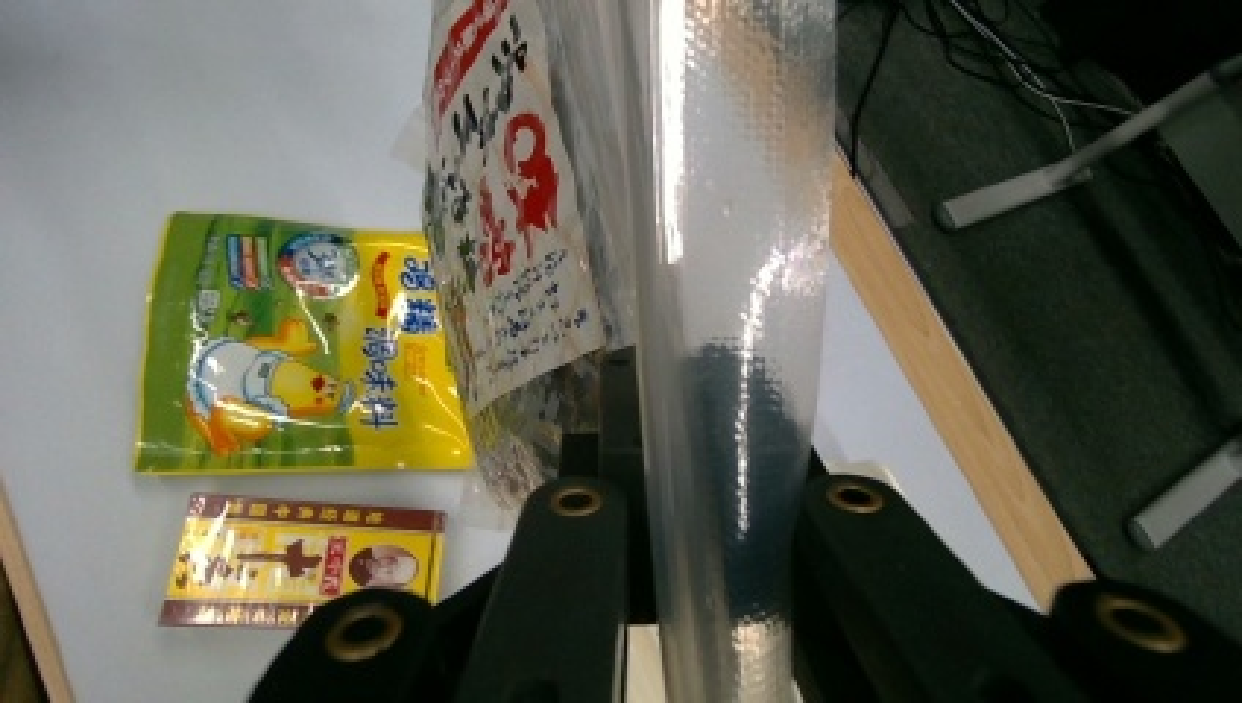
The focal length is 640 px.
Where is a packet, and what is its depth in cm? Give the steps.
Pixel: (300, 376)
Edge pixels: (303, 224), (303, 467)
Span in the image = 467 − 224 = 243 px
Physical span ≈ 13.7 cm
Distance from the camera = focal length × physical span ÷ span in the image = 640 × 13.7 ÷ 243 = 36.1 cm
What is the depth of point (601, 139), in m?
0.091
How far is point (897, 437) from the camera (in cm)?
44.9
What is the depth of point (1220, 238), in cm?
165.9
